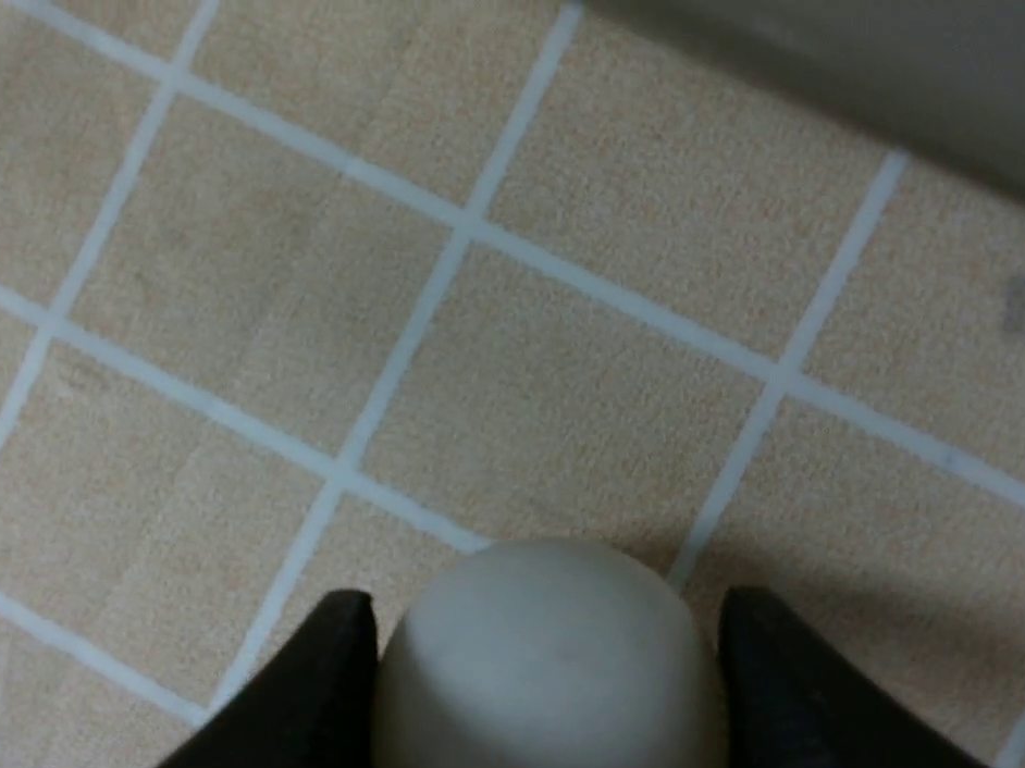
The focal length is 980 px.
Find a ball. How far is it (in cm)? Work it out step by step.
Pixel: (546, 681)
Edges: (381, 661), (713, 661)
Size in the image = 713 - 381 = 332 px
Actual size ~ 3.5 cm
Distance from the camera = focal length * actual size / size in the image = 980 * 3.5 / 332 = 10.3 cm
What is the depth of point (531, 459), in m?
0.14
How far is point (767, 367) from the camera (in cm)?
13.2
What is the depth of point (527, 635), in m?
0.10
